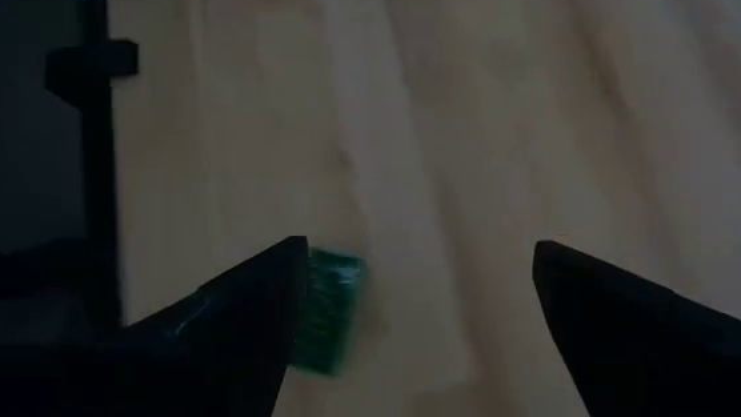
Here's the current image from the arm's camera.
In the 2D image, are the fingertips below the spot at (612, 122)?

Yes.

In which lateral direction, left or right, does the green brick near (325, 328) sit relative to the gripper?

The side of the gripper that the green brick near (325, 328) is on is the left.

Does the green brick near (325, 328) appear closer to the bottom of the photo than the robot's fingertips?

Yes.

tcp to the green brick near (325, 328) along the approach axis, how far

Along the tool axis, the green brick near (325, 328) sits beyond the tool tip by 0.092 m.

